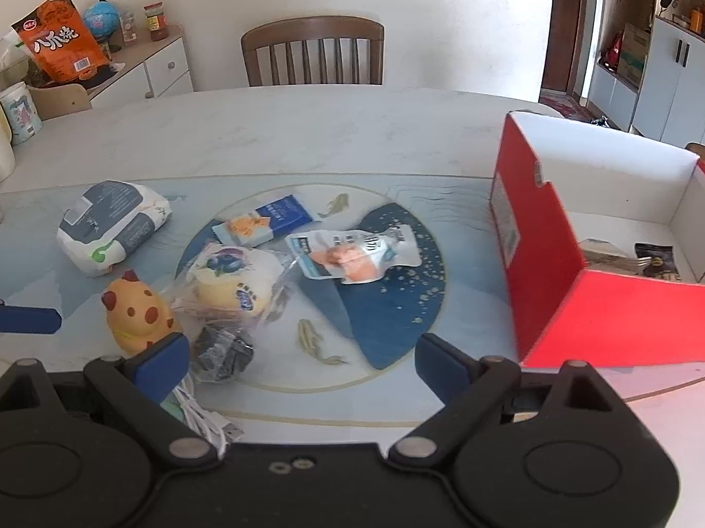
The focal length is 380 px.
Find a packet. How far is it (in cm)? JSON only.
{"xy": [359, 257], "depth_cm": 32.5}
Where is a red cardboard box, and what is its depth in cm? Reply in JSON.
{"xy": [569, 183], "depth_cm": 34.2}
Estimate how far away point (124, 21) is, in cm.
111.1
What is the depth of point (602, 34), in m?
1.888
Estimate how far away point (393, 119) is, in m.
0.543
